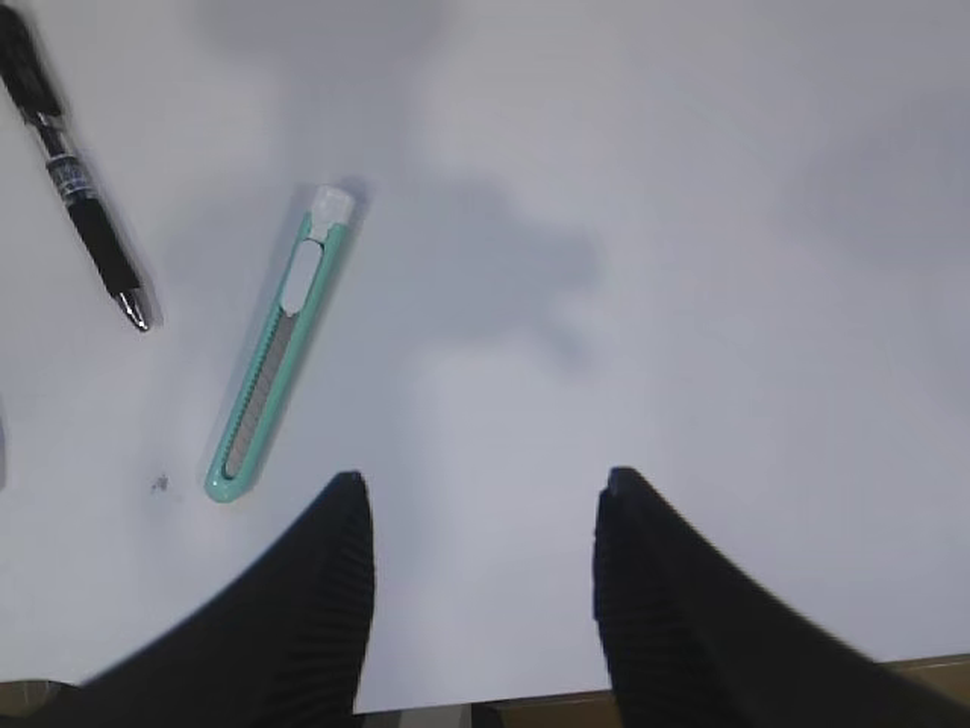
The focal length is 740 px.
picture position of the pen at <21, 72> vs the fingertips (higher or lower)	higher
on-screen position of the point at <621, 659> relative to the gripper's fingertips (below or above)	below
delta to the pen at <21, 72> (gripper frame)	left 6.7 inches, up 1.8 inches and forward 8.1 inches
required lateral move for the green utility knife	left
